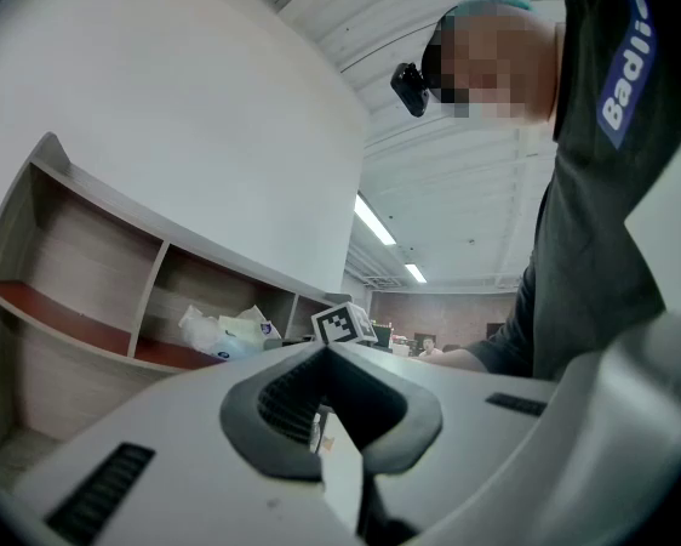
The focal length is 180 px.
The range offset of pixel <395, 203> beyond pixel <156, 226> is 228.3 centimetres.
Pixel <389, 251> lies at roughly 403.6 centimetres from the camera.
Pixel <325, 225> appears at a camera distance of 76.4 centimetres.
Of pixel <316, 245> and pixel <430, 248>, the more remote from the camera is pixel <430, 248>.
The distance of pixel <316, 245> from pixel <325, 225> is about 11.1 centimetres.
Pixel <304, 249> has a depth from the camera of 66.5 centimetres.
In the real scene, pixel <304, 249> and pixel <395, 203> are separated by 232.9 centimetres, point to point.
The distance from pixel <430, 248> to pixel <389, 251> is 89.5 centimetres.
